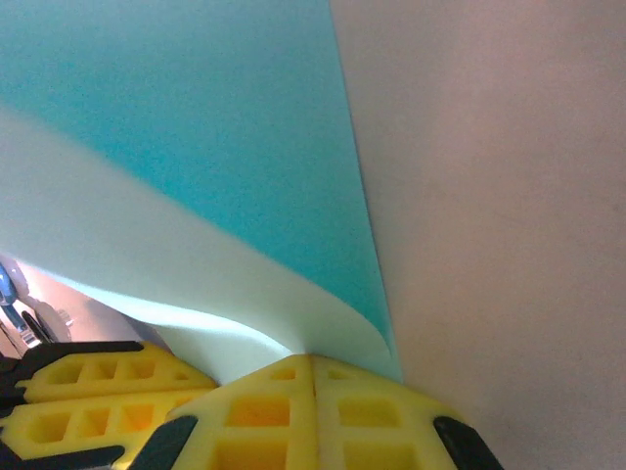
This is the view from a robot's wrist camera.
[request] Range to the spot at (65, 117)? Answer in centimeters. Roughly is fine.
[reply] Roughly 11 centimeters.
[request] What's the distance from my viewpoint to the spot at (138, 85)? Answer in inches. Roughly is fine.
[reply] Roughly 3 inches from the viewpoint.
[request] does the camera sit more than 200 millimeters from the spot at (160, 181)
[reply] Nope
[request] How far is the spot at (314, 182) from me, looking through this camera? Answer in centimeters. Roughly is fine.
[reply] Maybe 7 centimeters.
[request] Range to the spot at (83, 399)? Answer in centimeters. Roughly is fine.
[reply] 12 centimeters from the camera.
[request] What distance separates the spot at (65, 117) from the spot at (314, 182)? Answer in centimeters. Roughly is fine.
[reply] Just about 9 centimeters.
